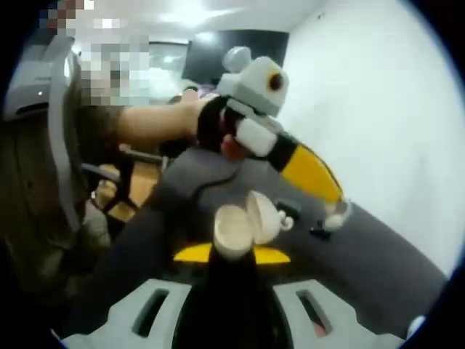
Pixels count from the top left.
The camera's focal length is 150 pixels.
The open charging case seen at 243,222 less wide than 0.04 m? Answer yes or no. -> no
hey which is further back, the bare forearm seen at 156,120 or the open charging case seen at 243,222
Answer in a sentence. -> For the bare forearm seen at 156,120 versus the open charging case seen at 243,222, the deeper object is the bare forearm.
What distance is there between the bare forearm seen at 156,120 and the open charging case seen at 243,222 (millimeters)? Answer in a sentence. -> The estimated distance from the open charging case seen at 243,222 to the bare forearm seen at 156,120 is 227 mm.
